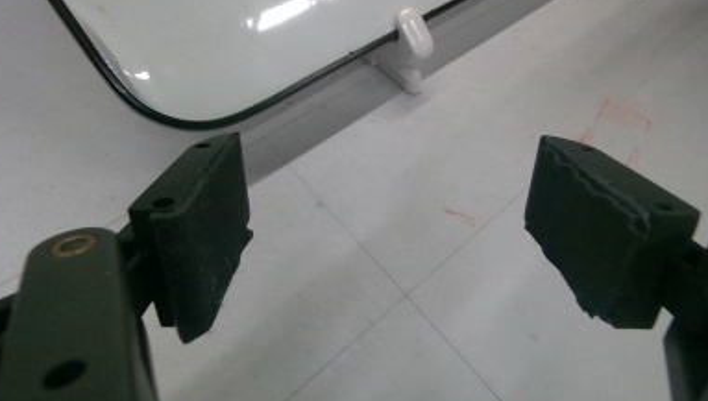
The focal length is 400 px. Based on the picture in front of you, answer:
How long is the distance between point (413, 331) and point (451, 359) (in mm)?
16

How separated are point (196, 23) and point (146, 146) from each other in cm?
6.4

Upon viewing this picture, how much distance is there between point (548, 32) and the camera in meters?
0.23

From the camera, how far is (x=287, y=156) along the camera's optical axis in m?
0.17

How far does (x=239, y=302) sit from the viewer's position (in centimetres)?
14.2

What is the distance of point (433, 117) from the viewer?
191 mm

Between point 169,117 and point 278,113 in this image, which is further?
point 278,113

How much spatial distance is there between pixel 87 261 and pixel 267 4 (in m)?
0.12

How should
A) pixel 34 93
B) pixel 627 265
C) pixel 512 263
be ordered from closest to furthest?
pixel 627 265
pixel 512 263
pixel 34 93

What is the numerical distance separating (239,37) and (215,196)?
82 millimetres

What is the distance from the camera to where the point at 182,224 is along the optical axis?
0.07m

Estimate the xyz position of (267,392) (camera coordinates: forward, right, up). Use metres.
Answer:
(0.128, -0.027, -0.061)

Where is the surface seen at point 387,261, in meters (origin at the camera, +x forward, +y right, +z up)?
(0.153, 0.013, -0.023)

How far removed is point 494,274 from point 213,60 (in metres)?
0.13

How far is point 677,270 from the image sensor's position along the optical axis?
0.07m

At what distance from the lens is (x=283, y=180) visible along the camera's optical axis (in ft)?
0.55

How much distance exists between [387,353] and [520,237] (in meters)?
0.07

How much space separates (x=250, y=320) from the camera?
0.14m

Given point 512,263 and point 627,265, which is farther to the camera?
point 512,263

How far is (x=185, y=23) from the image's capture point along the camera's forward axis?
13.6 cm

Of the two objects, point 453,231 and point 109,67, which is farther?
point 453,231

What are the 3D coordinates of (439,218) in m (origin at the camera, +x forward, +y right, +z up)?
(0.163, 0.035, -0.008)

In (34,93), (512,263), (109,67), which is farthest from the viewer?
(34,93)
